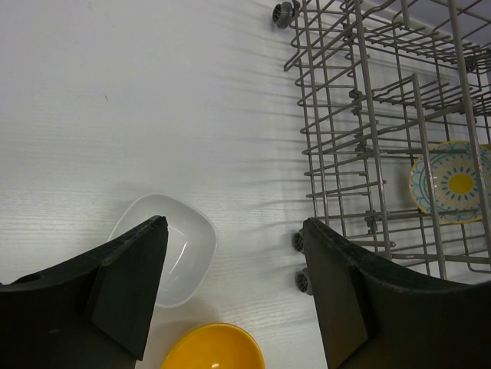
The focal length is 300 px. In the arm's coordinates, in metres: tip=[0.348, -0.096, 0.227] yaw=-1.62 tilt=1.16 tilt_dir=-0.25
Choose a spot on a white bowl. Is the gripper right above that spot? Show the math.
White bowl: at (192, 245)
Where the gripper would land: (164, 241)
Offset right in the picture: about 0.029 m
Offset up in the picture: about -0.005 m
Picture right, in the arm's axes = (cos(yaw), sin(yaw)) = (cos(-1.62), sin(-1.62)) = (-0.049, -0.999)
Picture up, in the arm's axes = (-sin(yaw), cos(yaw)) = (0.999, -0.049)
Move = offset right * picture right + offset up * picture up = 0.029 * (-0.049, -0.999) + (-0.005) * (0.999, -0.049) = (-0.006, -0.029) m
Goal = tip + move = (0.348, -0.096) + (-0.006, -0.029) = (0.342, -0.125) m
Length of the move = sqrt((-0.006)^2 + (-0.029)^2) = 0.030 m
Lined up (within 0.02 m)? 0.030 >= 0.02, so no
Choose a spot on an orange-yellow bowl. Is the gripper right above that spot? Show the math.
Orange-yellow bowl: at (219, 345)
Where the gripper would land: (164, 241)
Offset right in the picture: about 0.058 m
Offset up in the picture: about -0.110 m
Picture right, in the arm's axes = (cos(yaw), sin(yaw)) = (cos(-1.62), sin(-1.62)) = (-0.049, -0.999)
Picture up, in the arm's axes = (-sin(yaw), cos(yaw)) = (0.999, -0.049)
Move = offset right * picture right + offset up * picture up = 0.058 * (-0.049, -0.999) + (-0.110) * (0.999, -0.049) = (-0.113, -0.053) m
Goal = tip + move = (0.348, -0.096) + (-0.113, -0.053) = (0.235, -0.149) m
Length of the move = sqrt((-0.113)^2 + (-0.053)^2) = 0.125 m
Lined up (within 0.02 m)? 0.125 >= 0.02, so no
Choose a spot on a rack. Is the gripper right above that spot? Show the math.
Rack: at (372, 119)
Where the gripper would land: (164, 241)
Offset right in the picture: about 0.164 m
Offset up in the picture: about 0.111 m
Picture right, in the arm's axes = (cos(yaw), sin(yaw)) = (cos(-1.62), sin(-1.62)) = (-0.049, -0.999)
Picture up, in the arm's axes = (-sin(yaw), cos(yaw)) = (0.999, -0.049)
Move = offset right * picture right + offset up * picture up = 0.164 * (-0.049, -0.999) + 0.111 * (0.999, -0.049) = (0.103, -0.169) m
Goal = tip + move = (0.348, -0.096) + (0.103, -0.169) = (0.451, -0.265) m
Length of the move = sqrt(0.103^2 + (-0.169)^2) = 0.198 m
Lined up (within 0.02 m)? 0.198 >= 0.02, so no
